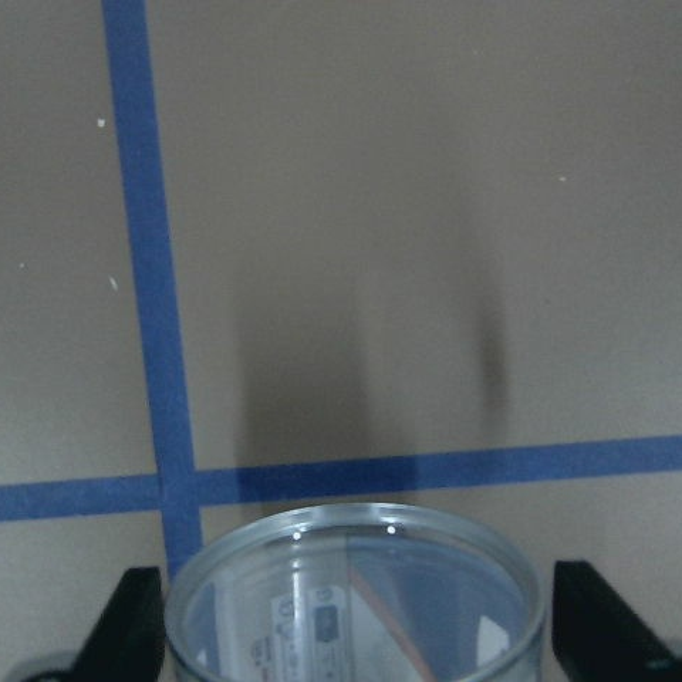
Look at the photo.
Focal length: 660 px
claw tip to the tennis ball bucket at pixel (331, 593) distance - 8 mm
